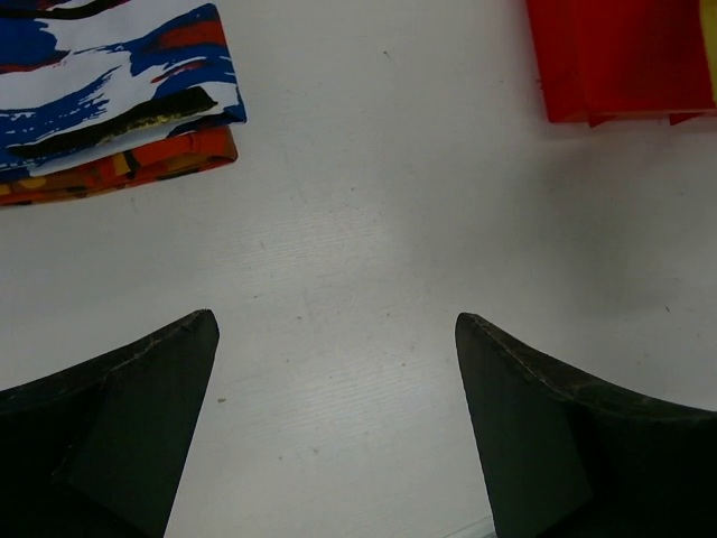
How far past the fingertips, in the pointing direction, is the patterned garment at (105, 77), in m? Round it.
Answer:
around 0.25 m
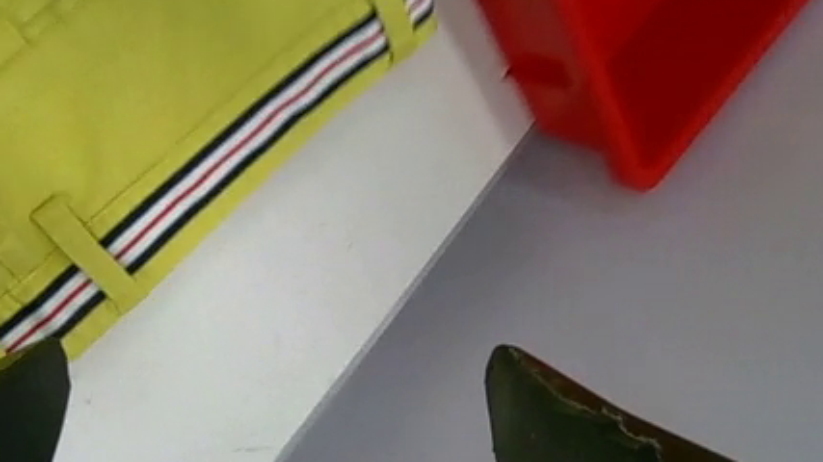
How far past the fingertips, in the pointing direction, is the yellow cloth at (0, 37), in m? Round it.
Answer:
around 0.15 m
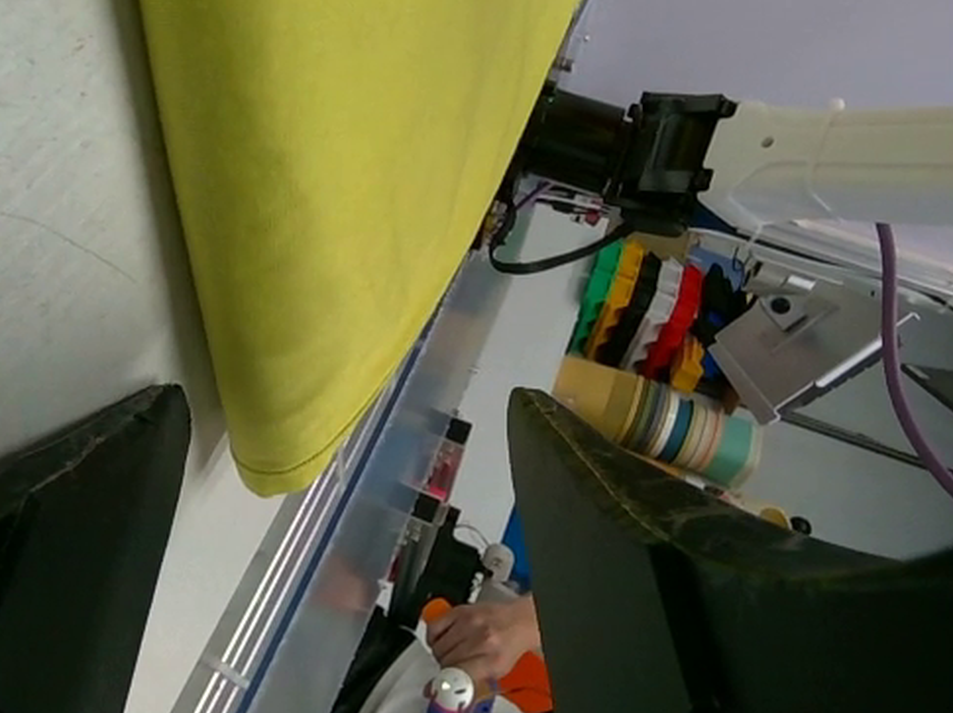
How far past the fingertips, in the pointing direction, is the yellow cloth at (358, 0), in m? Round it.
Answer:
around 0.03 m
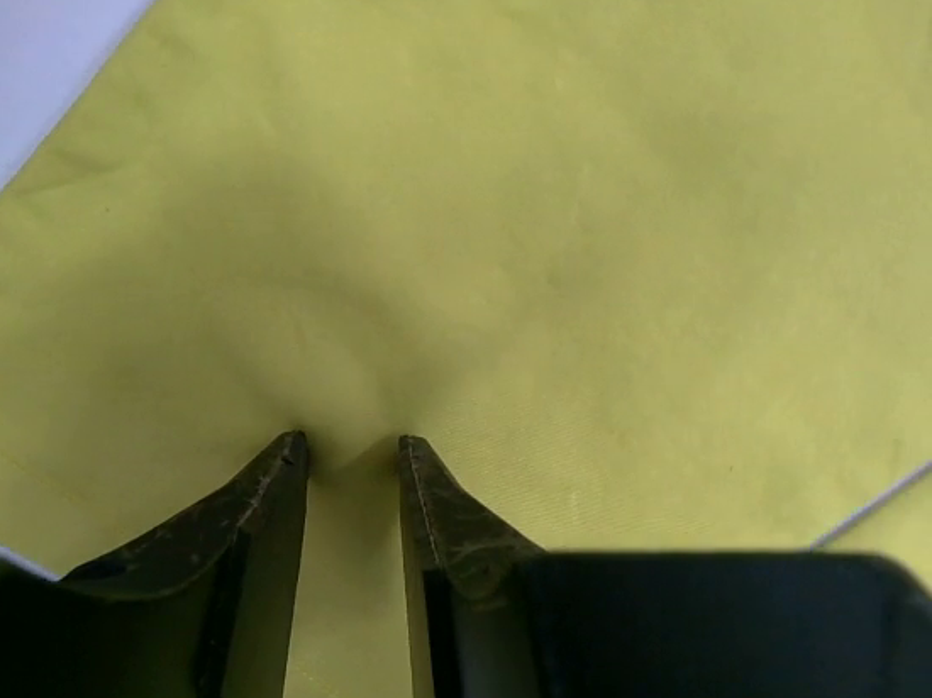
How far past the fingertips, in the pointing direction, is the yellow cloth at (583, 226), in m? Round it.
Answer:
around 0.03 m
